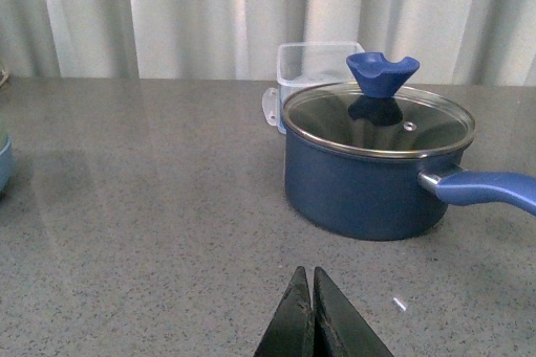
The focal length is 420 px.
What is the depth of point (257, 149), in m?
0.523
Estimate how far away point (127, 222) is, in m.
0.390
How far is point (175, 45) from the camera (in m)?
0.757
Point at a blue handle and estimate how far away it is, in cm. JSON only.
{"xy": [379, 76], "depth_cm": 34.2}
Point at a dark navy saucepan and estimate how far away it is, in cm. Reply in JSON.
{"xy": [387, 160], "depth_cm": 31.3}
